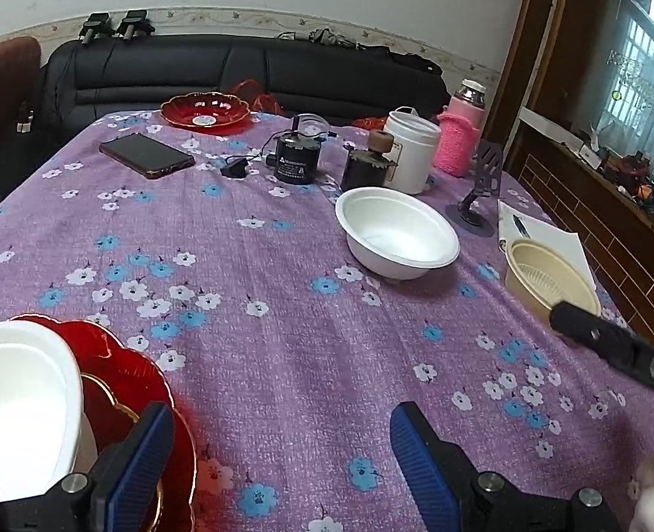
Kindly provide the distance between the surface at <169, 62> and the surface at <79, 154>.
(a) 105.0 cm (b) 169.6 cm
a
Which object, the surface at <79, 154> or the surface at <205, 396>, has more distance to the camera?
(a) the surface at <79, 154> (b) the surface at <205, 396>
a
Compare the surface at <85, 169> with the surface at <430, 416>: which one is closer to the camera?
(a) the surface at <85, 169> (b) the surface at <430, 416>
b
Are the camera and the surface at <450, 179> separated by more than 31 cm?
(a) Yes (b) No
a
